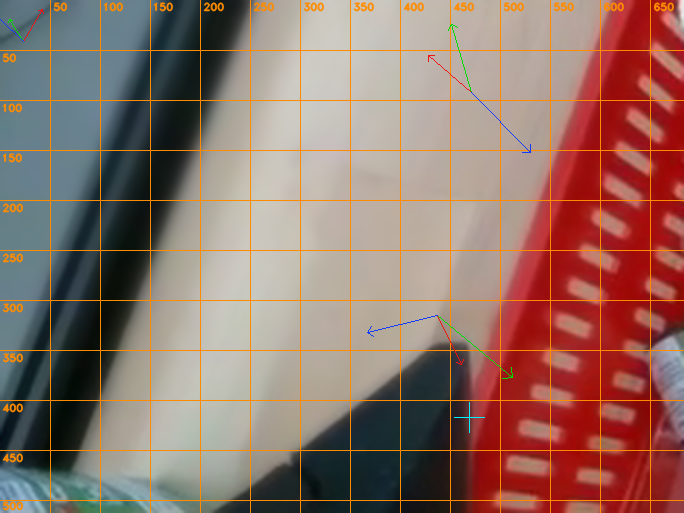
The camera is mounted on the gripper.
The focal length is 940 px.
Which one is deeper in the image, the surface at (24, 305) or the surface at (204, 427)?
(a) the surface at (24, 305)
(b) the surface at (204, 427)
(a)

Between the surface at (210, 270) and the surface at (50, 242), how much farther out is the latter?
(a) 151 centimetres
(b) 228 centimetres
(a)

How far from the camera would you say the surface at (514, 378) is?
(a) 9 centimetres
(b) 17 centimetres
(b)

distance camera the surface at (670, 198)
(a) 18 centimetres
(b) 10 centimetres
(a)

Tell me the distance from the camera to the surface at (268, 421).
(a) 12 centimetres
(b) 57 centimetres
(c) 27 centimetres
(c)

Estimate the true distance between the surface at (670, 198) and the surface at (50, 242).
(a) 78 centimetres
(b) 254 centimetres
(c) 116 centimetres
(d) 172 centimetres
(d)

